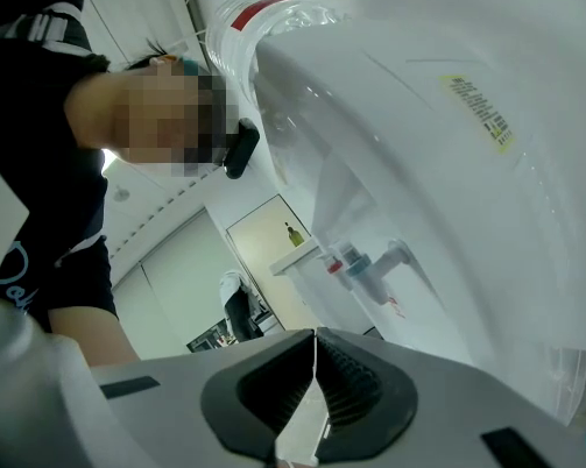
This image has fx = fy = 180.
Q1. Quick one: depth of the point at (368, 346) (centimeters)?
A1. 7 cm

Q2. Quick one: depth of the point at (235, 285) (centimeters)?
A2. 167 cm

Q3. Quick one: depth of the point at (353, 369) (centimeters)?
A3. 6 cm

